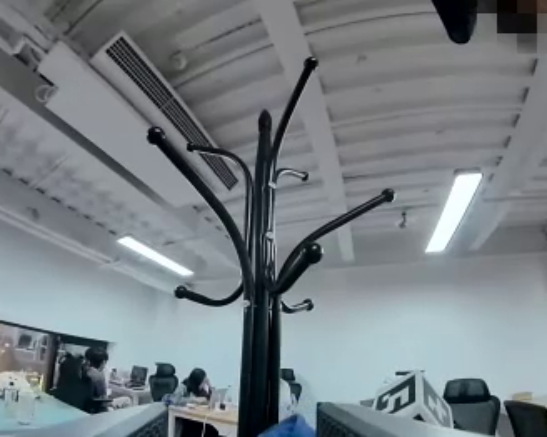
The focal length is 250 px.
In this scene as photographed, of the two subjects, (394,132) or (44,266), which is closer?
(394,132)

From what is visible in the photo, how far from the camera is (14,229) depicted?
2.30m

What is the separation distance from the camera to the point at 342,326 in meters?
3.00

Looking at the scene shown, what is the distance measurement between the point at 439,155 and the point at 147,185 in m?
2.65

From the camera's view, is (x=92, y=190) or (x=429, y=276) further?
(x=429, y=276)

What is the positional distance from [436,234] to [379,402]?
2389mm

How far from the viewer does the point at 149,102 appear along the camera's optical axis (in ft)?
4.66

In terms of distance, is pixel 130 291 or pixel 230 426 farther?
pixel 130 291

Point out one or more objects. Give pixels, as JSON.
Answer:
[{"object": "ribbed ceiling", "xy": [374, 65]}]

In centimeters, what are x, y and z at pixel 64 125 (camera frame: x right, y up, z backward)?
(-147.5, 77.4, -151.4)

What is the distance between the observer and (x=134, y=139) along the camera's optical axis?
5.399ft

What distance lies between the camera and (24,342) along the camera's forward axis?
203.6cm

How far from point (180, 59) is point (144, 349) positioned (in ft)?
14.13

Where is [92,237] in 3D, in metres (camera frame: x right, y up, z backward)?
(-2.390, -0.143, -2.882)

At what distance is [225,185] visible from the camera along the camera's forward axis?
210.2 centimetres

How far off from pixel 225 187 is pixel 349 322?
2.27m

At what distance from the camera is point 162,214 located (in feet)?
8.35

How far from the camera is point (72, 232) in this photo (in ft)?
8.44
